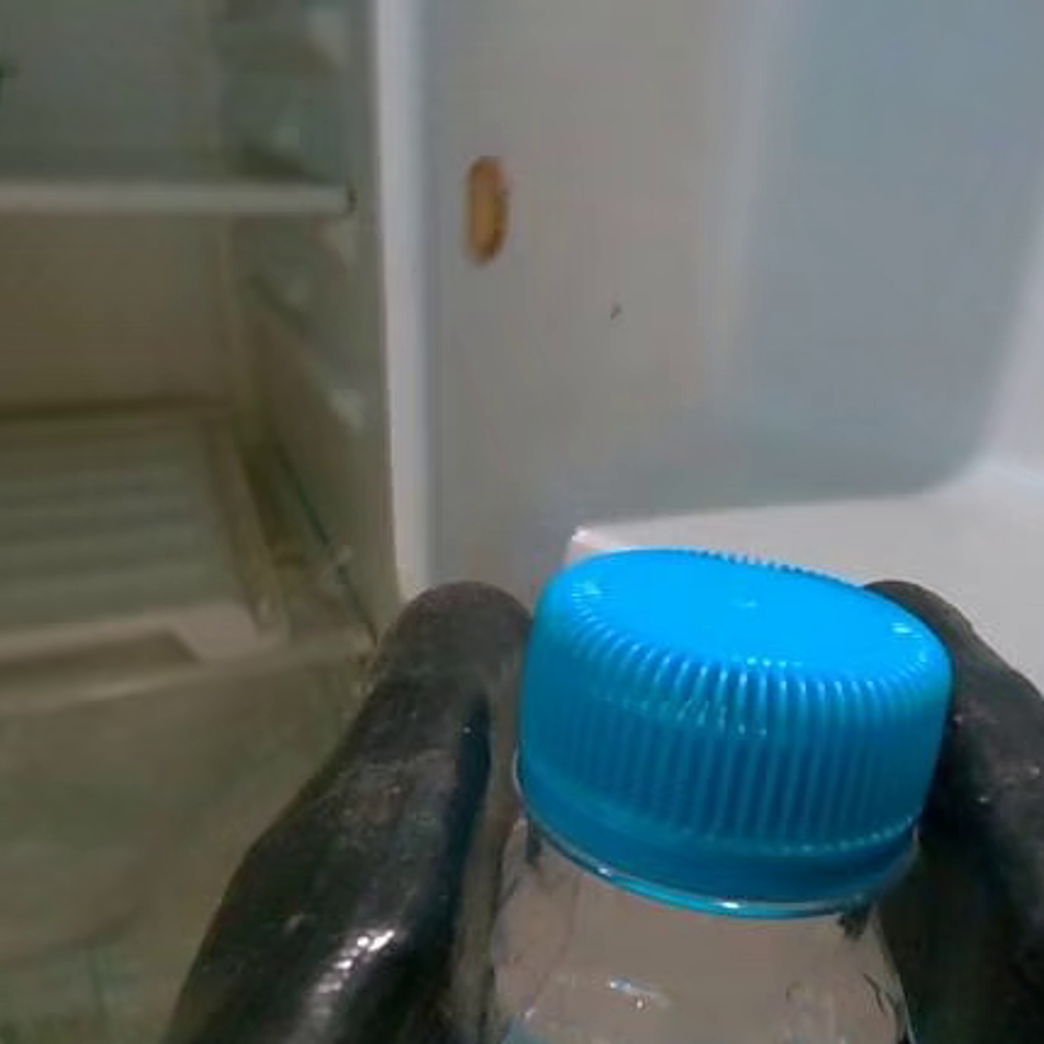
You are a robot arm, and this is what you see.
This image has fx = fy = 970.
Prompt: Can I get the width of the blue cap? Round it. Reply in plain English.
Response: The blue cap: about 3 cm.

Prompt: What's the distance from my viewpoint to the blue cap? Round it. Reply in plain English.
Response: About 6 cm.

